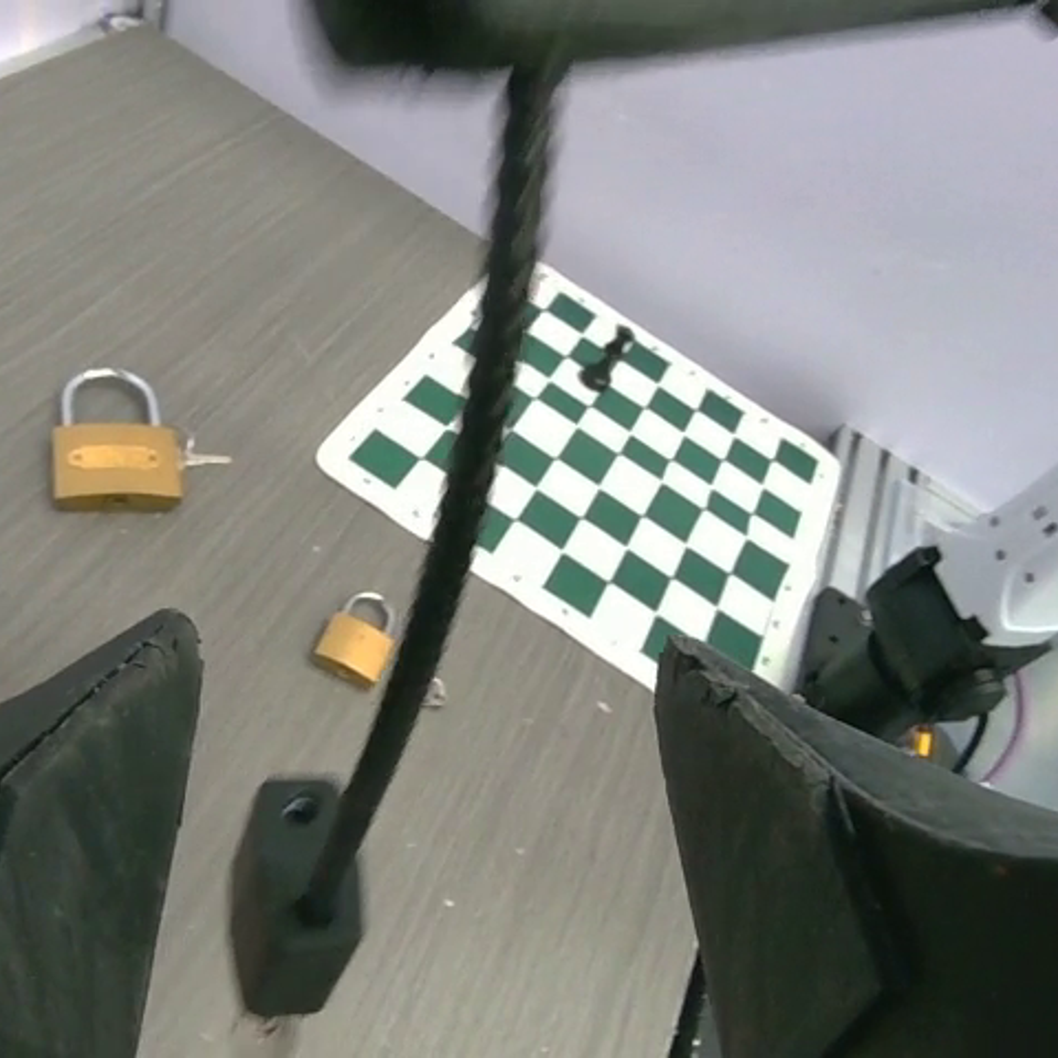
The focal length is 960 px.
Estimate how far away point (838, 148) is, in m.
0.708
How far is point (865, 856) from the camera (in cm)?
7.7
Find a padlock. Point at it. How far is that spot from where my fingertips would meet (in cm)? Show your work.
Where the fingertips would meet: pixel (431, 649), depth ≈ 14.9 cm
Padlock: pixel (117, 457), depth ≈ 52.9 cm
Ahead = object depth − fingertip depth = 52.9 − 14.9 = 38.0 cm
Right of the fingertips ≈ -18.3 cm
Down from the fingertips ≈ -6.0 cm
Straight-line distance = √(ahead² + right² + down²) = √(38.0² + (-18.3)² + (-6.0)²) = 42.6 cm
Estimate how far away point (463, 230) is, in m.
0.819
